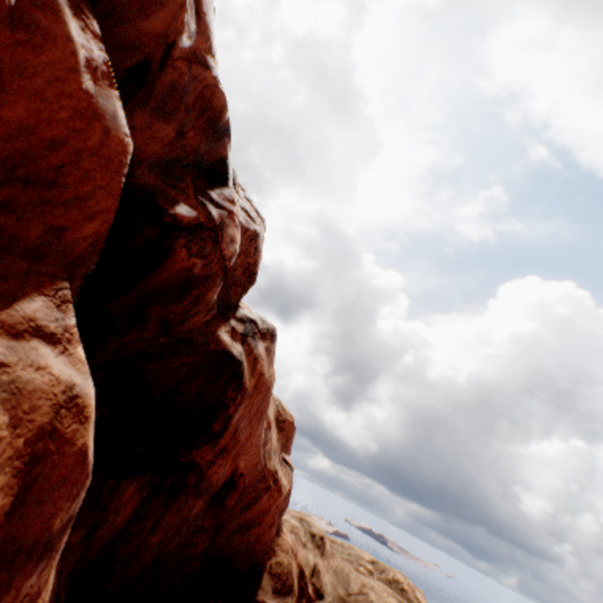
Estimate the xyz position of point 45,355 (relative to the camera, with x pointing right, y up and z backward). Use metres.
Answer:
(-2.39, -0.50, -4.38)

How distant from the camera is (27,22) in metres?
3.91

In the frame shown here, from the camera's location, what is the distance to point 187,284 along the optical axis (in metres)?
8.64

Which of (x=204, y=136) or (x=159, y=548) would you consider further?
(x=159, y=548)

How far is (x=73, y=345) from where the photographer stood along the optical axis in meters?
4.93

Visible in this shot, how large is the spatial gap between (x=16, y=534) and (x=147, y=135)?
19.2 ft

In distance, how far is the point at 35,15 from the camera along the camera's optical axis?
3.98 m

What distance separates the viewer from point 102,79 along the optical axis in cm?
490

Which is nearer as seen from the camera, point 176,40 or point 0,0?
point 0,0

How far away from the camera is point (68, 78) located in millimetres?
4388

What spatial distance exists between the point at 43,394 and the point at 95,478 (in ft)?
13.7

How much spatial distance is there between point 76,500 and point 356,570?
17906 millimetres

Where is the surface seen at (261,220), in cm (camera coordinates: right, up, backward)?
(-116, 210, -1354)

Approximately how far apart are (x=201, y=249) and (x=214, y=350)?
6.41 feet

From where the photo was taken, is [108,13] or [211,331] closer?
[108,13]

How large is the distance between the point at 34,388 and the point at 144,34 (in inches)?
188

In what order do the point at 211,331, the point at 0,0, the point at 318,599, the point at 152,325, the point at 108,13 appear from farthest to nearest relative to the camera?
the point at 318,599, the point at 211,331, the point at 152,325, the point at 108,13, the point at 0,0

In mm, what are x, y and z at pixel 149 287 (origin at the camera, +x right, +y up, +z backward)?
(-2545, 218, -8074)

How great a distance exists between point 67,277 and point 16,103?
187 cm

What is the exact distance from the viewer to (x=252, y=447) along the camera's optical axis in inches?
463

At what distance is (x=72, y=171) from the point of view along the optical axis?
4828 mm

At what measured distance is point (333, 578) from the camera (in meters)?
16.7

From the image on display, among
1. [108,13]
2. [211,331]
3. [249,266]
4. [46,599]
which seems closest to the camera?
[46,599]
